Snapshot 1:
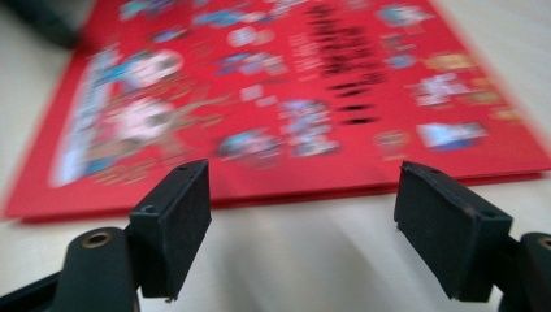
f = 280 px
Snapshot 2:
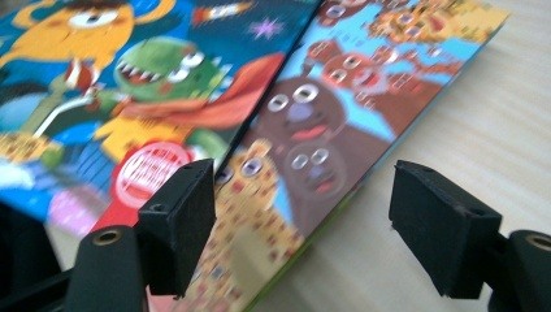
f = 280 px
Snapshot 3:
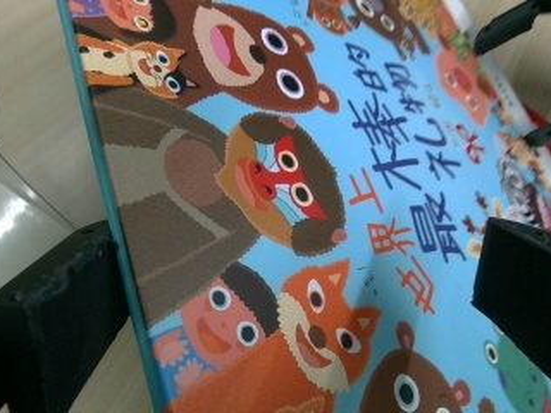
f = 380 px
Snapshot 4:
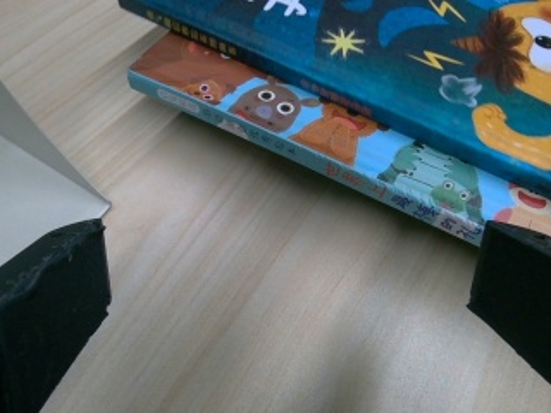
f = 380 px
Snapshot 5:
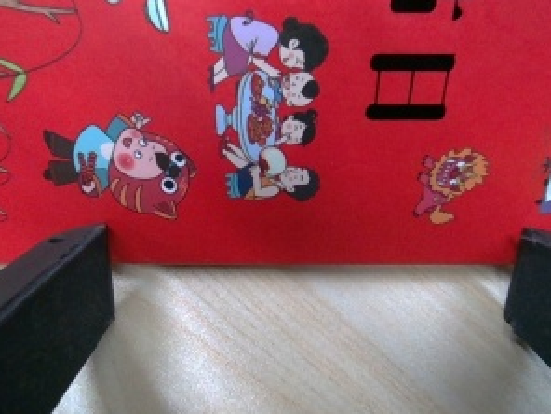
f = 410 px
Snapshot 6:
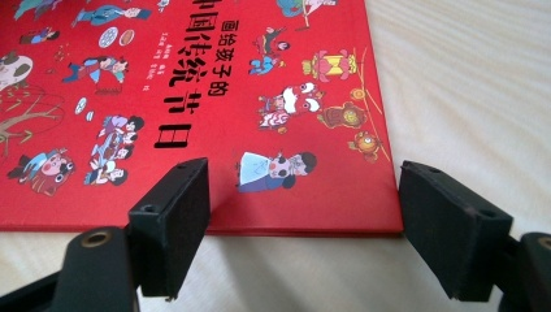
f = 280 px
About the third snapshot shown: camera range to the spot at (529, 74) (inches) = 12.2
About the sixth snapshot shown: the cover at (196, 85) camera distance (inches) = 5.2
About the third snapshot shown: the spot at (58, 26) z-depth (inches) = 8.3
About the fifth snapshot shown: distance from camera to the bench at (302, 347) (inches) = 3.6
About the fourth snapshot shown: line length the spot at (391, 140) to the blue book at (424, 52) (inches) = 1.7
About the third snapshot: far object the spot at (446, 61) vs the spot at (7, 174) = spot at (446, 61)
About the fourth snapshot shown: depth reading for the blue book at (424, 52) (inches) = 5.9
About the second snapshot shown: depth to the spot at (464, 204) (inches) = 2.6
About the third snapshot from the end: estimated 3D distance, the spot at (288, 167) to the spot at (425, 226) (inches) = 2.5
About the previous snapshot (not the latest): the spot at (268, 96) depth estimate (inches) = 2.9
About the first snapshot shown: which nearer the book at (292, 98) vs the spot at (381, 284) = spot at (381, 284)
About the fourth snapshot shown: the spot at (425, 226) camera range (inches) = 6.3
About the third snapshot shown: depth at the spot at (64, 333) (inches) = 2.4
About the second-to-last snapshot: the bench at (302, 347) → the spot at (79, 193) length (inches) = 2.3
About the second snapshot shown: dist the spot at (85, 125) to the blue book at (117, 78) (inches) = 1.6
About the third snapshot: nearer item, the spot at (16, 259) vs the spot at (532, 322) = spot at (532, 322)
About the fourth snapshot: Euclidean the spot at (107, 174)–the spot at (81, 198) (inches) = 0.6
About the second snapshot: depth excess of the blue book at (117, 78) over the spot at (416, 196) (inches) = 3.4
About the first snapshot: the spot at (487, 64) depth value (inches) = 7.4
